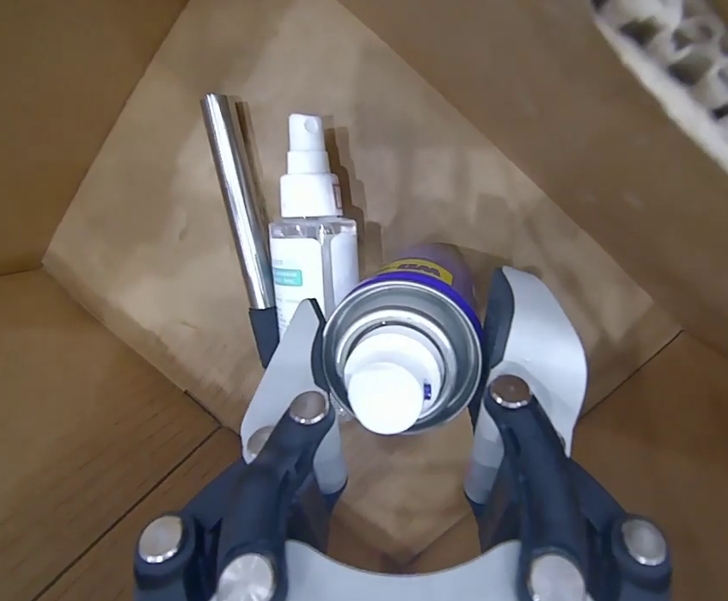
Tell me the distance from the viewpoint to point (87, 483).
7.9 inches.

What depth does the camera see point (570, 223) at?
7.3 inches.

How far away from the viewer does point (567, 238) sit?
7.4 inches.

Give me the range from the camera to point (587, 430).
7.9 inches.

Point (43, 413) is how far from point (273, 131)?
6.7 inches.

